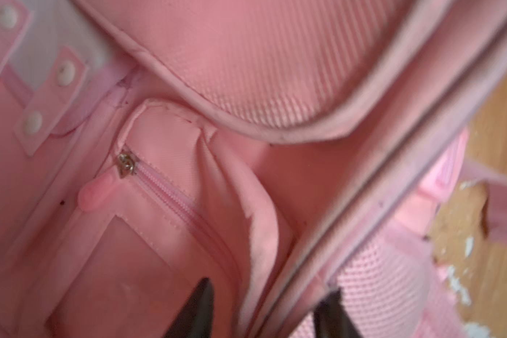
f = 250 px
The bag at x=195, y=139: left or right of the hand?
left
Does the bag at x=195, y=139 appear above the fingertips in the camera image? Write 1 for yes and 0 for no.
1
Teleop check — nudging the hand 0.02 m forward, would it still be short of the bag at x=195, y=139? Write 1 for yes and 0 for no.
1
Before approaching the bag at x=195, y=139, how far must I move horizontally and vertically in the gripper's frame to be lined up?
left 0.031 m / up 0.037 m
